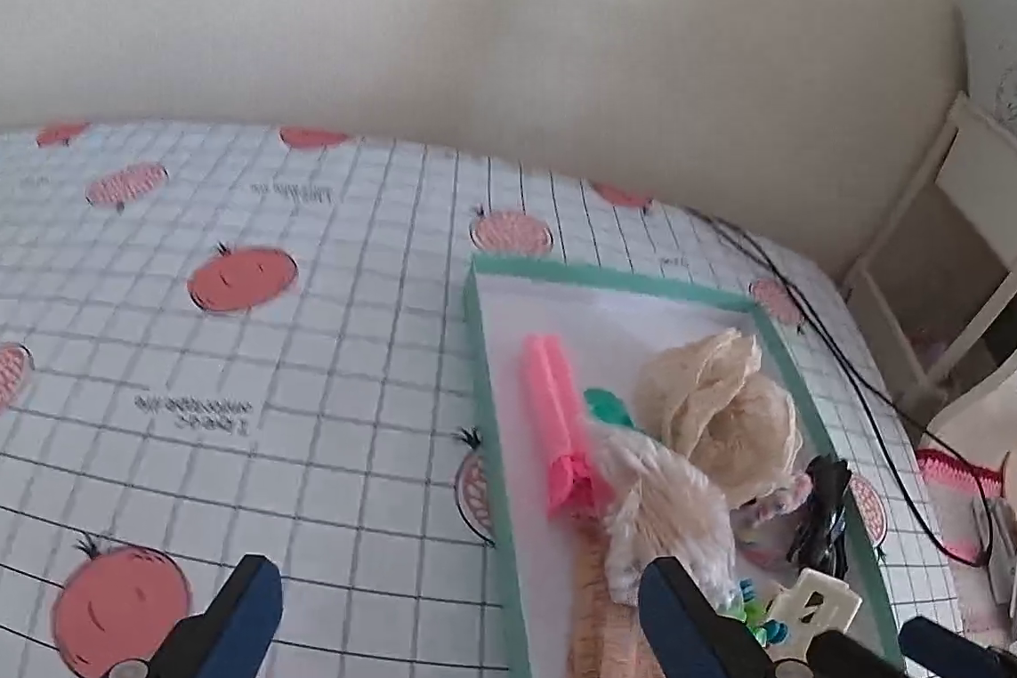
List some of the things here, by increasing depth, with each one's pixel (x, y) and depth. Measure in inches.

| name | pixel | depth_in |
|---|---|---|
| white plastic bag | [663, 505] | 8.5 |
| white plastic part | [818, 602] | 8.7 |
| beige plastic bag | [750, 448] | 10.1 |
| pink plastic roll | [557, 409] | 10.8 |
| beige plastic bag | [677, 393] | 10.9 |
| black cable bundle | [737, 238] | 19.3 |

